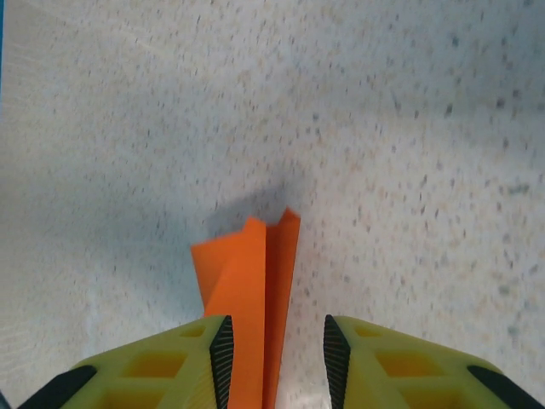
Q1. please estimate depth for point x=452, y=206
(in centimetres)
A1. 15.7 centimetres.

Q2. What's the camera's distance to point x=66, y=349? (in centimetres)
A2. 40.1 centimetres.

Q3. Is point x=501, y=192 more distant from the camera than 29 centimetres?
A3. No.

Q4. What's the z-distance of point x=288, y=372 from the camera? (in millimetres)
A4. 212 millimetres.

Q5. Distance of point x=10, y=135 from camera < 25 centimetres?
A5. No.

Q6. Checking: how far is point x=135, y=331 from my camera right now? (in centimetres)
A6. 31.3 centimetres.

